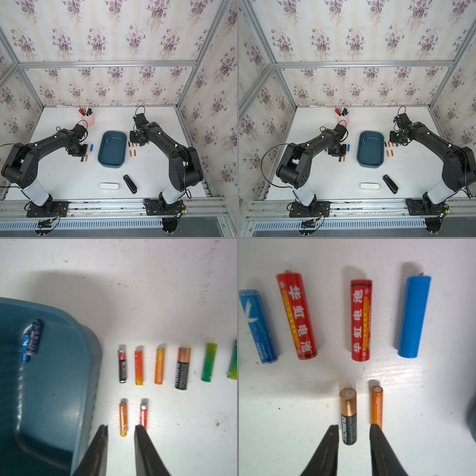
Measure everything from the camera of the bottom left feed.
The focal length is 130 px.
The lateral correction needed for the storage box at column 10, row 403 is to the left.
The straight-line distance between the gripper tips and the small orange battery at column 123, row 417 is 9.4 cm.
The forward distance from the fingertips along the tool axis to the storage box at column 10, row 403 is 10.2 cm.
